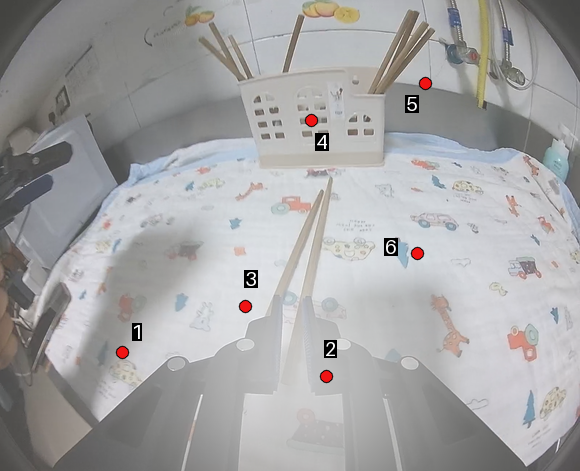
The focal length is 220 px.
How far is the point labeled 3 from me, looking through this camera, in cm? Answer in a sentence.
In camera coordinates, the point labeled 3 has a depth of 17.2cm.

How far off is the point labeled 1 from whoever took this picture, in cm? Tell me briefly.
The point labeled 1 is at a depth of 14.9cm.

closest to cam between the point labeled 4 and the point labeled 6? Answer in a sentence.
Comparing the point labeled 4 and the point labeled 6, the smaller distance from the camera belongs to the point labeled 6.

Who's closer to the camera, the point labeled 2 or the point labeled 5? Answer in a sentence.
Comparing the point labeled 2 with the point labeled 5, the nearer to the camera is the point labeled 2.

